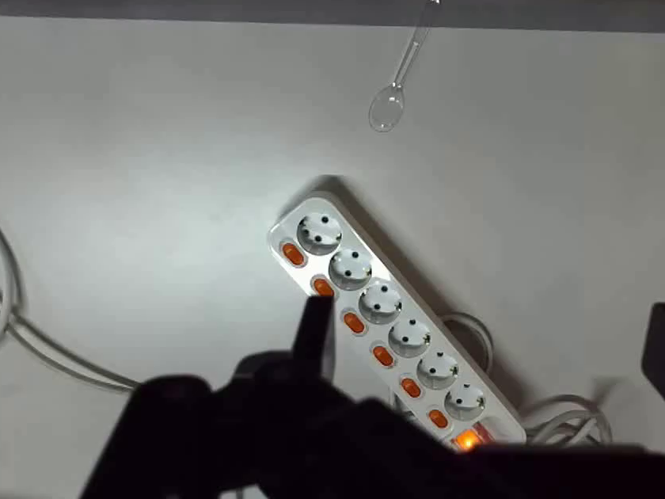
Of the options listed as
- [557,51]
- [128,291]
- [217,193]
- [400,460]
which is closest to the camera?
[400,460]

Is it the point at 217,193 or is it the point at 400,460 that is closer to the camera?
the point at 400,460

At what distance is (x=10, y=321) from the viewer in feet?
1.978

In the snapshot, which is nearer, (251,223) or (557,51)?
(557,51)

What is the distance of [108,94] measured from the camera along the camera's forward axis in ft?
1.739

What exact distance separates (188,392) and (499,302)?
490mm

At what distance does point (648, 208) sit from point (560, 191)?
0.284 ft

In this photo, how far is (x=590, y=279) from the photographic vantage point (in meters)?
0.547

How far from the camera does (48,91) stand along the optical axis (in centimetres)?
53.4

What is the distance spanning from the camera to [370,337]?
0.532m

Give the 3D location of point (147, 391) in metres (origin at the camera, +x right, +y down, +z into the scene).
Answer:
(-0.034, 0.026, 0.111)

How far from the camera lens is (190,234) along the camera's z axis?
0.564 m

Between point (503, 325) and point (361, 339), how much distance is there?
0.148m

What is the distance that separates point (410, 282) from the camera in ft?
1.839

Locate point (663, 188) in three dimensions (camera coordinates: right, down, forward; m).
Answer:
(0.308, -0.056, 0.515)

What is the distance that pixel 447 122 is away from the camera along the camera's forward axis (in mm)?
513

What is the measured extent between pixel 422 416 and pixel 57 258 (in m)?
0.380

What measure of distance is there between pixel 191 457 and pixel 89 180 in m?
0.509

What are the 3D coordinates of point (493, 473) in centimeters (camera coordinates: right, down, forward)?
(2.2, 3.1, 7.8)

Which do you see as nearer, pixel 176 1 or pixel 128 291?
pixel 176 1

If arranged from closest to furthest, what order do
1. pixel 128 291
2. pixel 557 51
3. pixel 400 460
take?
pixel 400 460
pixel 557 51
pixel 128 291

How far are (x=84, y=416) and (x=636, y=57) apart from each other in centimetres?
64.0

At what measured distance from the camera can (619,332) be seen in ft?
1.843
